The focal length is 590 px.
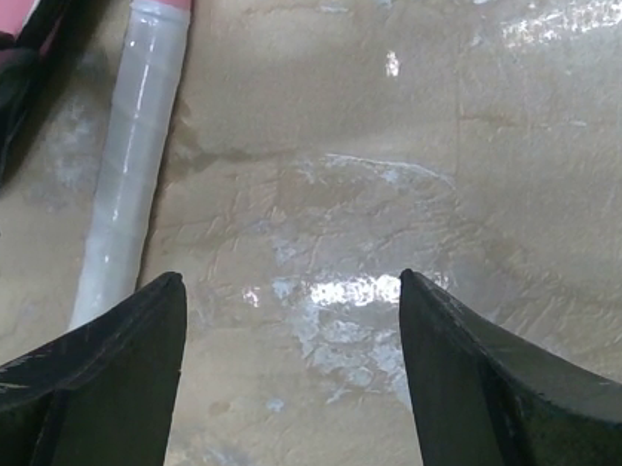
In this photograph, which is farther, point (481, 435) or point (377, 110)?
point (377, 110)

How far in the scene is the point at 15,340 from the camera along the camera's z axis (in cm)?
34.0

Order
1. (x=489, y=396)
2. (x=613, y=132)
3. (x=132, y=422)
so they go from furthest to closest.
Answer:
1. (x=613, y=132)
2. (x=132, y=422)
3. (x=489, y=396)

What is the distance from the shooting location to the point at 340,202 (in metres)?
0.23

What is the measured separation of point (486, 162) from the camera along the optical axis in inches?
7.77

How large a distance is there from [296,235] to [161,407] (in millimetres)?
124

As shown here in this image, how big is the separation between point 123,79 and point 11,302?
0.17 m

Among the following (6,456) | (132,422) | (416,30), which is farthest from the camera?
(416,30)

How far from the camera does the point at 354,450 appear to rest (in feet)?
0.80

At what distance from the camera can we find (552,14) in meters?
0.18

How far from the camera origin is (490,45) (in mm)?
190

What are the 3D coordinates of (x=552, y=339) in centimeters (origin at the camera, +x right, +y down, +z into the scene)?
(8.1, 3.5, 19.7)

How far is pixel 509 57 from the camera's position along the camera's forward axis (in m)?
0.19

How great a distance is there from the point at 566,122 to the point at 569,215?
30 mm

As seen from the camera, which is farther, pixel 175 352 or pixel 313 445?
pixel 313 445

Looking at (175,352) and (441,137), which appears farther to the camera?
(441,137)

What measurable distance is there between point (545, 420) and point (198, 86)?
0.21 m

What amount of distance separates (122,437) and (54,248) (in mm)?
241

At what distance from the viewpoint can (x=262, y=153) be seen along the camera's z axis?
0.781 feet

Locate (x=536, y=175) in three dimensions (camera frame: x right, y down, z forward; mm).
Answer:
(73, -19, 191)

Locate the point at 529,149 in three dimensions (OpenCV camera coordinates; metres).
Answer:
(0.071, -0.027, 0.190)

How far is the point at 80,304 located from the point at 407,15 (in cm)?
19.0

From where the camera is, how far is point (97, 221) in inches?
10.30
